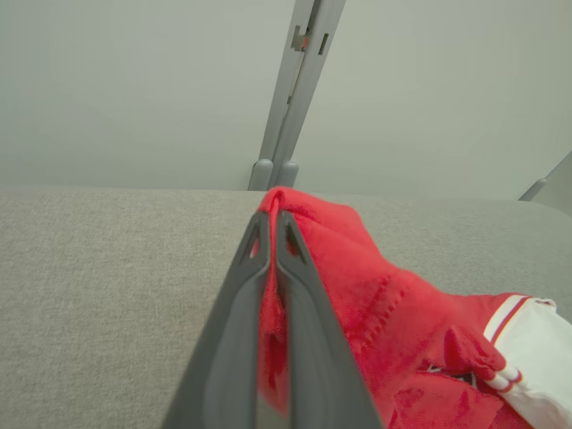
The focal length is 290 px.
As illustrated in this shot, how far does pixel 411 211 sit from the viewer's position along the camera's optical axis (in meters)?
0.40

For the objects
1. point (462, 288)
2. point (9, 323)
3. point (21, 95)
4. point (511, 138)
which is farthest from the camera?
point (511, 138)

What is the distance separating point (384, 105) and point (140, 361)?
24.62 inches

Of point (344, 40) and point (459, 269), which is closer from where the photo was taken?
point (459, 269)

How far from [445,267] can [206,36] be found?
1.499 feet

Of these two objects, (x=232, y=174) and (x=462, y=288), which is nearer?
(x=462, y=288)

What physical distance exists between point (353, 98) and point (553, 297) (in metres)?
0.44

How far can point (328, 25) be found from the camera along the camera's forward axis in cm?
47.6

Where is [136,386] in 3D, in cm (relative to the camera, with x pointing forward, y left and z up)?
(16.6, 8.9, -10.3)

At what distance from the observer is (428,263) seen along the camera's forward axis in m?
0.32

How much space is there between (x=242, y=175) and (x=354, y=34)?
0.34 metres

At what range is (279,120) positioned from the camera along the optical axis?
0.57 metres

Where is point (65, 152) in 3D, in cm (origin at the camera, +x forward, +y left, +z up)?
(48.5, 39.9, 11.2)

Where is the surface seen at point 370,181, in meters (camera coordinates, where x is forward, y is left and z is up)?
(0.772, -0.219, 0.087)

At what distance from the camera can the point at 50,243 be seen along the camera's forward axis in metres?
0.22

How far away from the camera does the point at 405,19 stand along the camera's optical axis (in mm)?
504

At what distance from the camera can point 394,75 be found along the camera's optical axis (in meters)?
0.57

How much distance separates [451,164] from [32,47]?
94.3 cm

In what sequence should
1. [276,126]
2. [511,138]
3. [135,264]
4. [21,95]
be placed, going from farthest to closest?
[511,138], [276,126], [21,95], [135,264]

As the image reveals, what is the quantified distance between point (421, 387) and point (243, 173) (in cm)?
52.7

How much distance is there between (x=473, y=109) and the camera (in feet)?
2.30

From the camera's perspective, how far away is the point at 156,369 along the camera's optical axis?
0.577 ft

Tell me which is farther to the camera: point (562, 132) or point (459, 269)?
point (562, 132)
